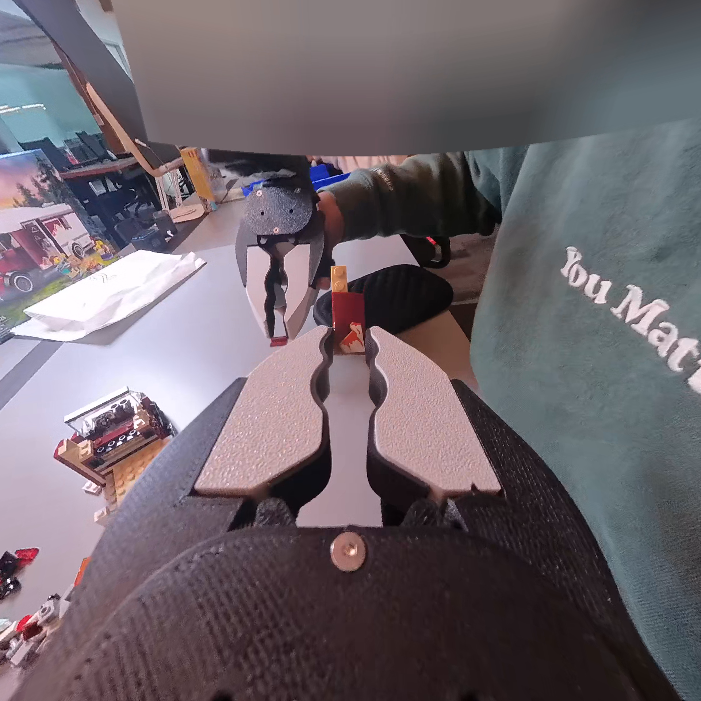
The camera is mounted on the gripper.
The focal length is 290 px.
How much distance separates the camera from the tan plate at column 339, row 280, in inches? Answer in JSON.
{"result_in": 6.0}
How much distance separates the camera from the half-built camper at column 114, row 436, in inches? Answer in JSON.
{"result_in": 9.7}
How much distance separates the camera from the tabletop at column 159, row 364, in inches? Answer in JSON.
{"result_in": 15.0}
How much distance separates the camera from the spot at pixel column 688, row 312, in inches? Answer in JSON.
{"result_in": 4.8}
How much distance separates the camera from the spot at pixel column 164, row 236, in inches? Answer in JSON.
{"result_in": 35.5}
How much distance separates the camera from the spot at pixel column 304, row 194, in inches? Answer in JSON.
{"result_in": 10.8}
